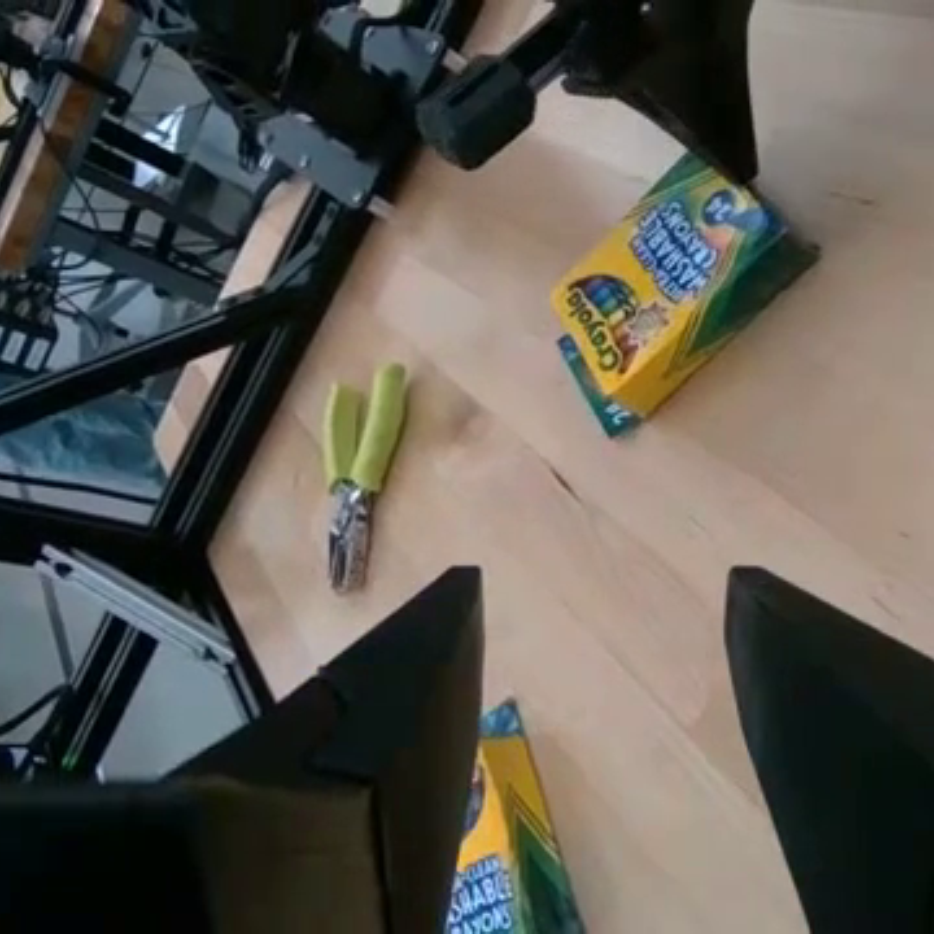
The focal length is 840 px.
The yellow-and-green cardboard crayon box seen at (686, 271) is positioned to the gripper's right.
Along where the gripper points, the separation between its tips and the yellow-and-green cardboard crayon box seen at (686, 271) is 25.2 centimetres.
